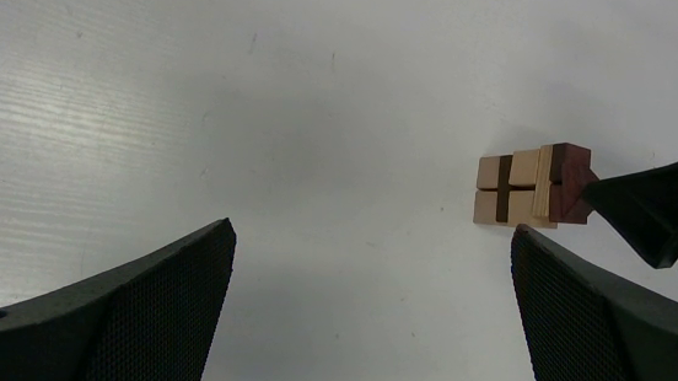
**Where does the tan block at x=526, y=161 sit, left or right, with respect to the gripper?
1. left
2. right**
2

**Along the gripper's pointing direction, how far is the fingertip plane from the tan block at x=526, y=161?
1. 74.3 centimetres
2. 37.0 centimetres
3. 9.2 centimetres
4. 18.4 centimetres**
4

